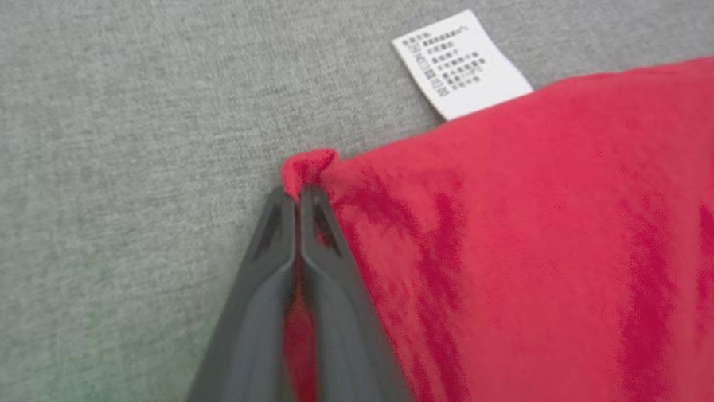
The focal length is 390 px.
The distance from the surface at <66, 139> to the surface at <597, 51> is 0.152 m.
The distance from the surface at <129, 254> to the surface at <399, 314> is 0.062 m.
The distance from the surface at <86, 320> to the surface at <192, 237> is 0.028 m.
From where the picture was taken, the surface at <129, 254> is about 0.082 m away.
